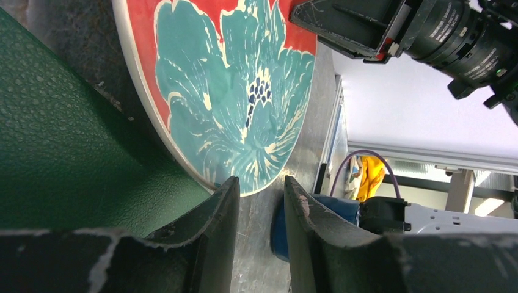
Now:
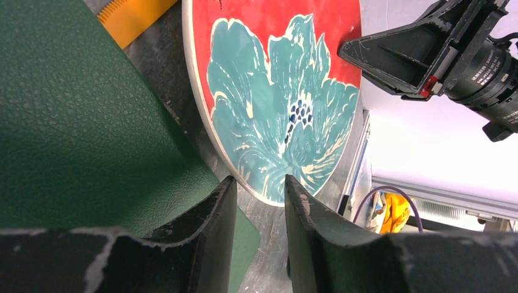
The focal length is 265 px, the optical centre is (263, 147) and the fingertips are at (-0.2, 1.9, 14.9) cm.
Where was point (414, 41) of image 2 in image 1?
out of view
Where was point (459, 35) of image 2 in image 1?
out of view
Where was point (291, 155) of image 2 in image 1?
[253, 137]
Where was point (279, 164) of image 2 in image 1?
[243, 151]
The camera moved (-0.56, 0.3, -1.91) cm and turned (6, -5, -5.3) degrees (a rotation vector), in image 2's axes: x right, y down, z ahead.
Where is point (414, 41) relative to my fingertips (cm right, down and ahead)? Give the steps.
Same point in image 1: out of view, so can't triangulate
Depth ≈ 24.5 cm
Right of the camera ≈ 14.2 cm
Down from the camera ≈ -10.0 cm
Offset = (right, down, depth) − fingertips = (14.2, -10.0, 24.5) − (-0.2, 1.9, 14.9) = (14.4, -11.9, 9.6) cm
Between the fingers? no
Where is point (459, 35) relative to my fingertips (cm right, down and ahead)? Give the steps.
Same point in image 1: out of view, so can't triangulate
Depth ≈ 22.8 cm
Right of the camera ≈ 17.1 cm
Down from the camera ≈ -9.8 cm
Offset = (right, down, depth) − fingertips = (17.1, -9.8, 22.8) − (-0.2, 1.9, 14.9) = (17.3, -11.7, 7.9) cm
Between the fingers? no
